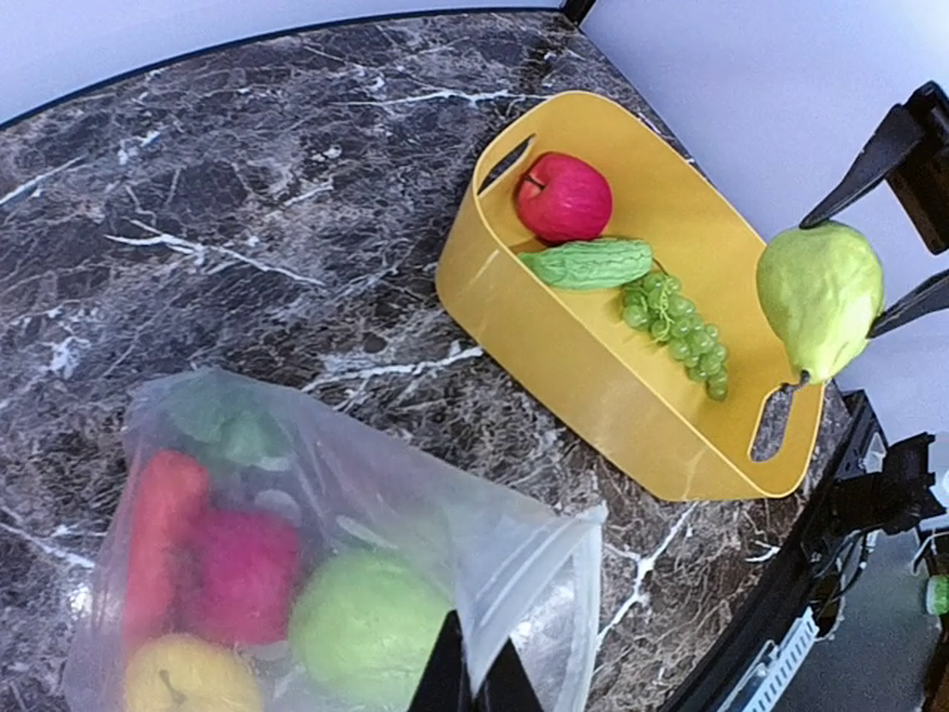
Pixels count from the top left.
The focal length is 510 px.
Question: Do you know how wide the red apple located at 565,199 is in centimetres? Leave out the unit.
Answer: 7.9

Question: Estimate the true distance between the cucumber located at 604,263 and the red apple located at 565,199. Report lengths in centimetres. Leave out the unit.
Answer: 6.1

